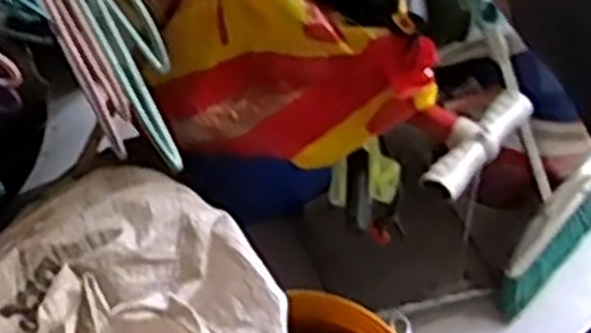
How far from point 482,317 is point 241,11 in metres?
0.80

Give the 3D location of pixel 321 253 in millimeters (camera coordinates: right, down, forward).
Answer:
(43, 148, 1570)

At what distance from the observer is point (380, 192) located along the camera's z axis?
1113 millimetres

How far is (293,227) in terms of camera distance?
1.57 meters

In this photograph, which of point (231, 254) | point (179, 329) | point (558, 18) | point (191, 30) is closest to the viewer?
point (558, 18)

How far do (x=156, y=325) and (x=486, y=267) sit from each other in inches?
36.68

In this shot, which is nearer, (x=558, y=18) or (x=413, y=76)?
(x=558, y=18)

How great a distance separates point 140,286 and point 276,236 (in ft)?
2.40

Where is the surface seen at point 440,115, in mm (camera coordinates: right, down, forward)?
(160, -58, 1016)

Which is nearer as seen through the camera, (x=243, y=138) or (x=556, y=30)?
(x=556, y=30)

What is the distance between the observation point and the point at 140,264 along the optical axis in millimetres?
847

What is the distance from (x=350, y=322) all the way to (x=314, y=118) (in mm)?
268

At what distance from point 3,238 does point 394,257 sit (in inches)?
32.17

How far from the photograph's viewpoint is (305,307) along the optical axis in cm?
107.7

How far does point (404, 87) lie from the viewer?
94.6 cm

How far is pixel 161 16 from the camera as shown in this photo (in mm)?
1222

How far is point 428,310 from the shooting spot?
59.85 inches

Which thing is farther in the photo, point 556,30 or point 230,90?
point 230,90

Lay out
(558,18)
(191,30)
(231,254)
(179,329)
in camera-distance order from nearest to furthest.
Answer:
(558,18) < (179,329) < (231,254) < (191,30)

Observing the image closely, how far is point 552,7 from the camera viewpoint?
310 millimetres

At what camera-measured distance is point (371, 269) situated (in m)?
1.57

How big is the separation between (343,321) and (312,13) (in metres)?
0.38

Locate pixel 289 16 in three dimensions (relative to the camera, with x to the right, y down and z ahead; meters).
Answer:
(-0.006, -0.158, 0.936)
